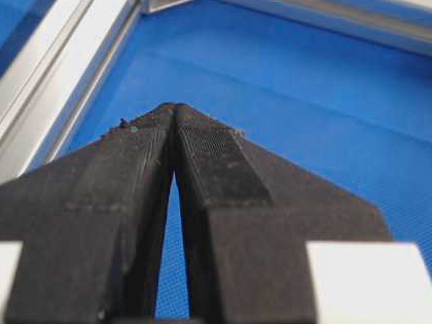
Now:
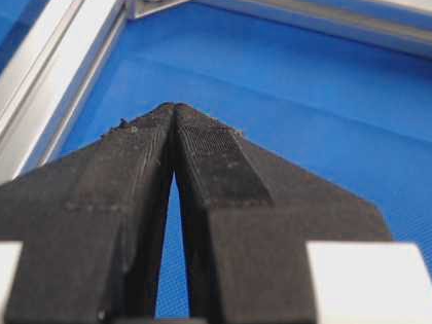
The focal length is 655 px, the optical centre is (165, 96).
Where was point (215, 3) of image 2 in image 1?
[230, 0]
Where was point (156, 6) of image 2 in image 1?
[172, 1]
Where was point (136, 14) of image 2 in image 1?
[150, 9]
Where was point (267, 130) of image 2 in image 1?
[282, 131]
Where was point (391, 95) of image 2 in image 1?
[409, 98]
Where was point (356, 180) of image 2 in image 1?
[372, 185]
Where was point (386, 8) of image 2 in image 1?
[406, 10]
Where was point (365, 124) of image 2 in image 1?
[382, 128]
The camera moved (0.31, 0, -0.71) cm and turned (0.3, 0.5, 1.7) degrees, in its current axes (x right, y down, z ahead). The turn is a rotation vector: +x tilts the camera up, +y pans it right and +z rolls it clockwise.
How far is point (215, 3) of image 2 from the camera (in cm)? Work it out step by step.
Match in image 1: (230, 0)
Lens distortion: small
With the camera's turn undone = (230, 0) rotated by (-0.3, -0.5, -1.7) degrees = (221, 2)
Shift in x = 221 - 215 = 6 px, too small to triangulate
Estimated depth ≈ 33.6 cm
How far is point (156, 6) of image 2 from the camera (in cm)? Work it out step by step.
Match in image 1: (172, 1)
Lens distortion: small
With the camera's turn undone = (172, 1) rotated by (-0.3, -0.5, -1.7) degrees = (164, 4)
Shift in x = 164 - 156 = 8 px, too small to triangulate
Estimated depth ≈ 33.0 cm
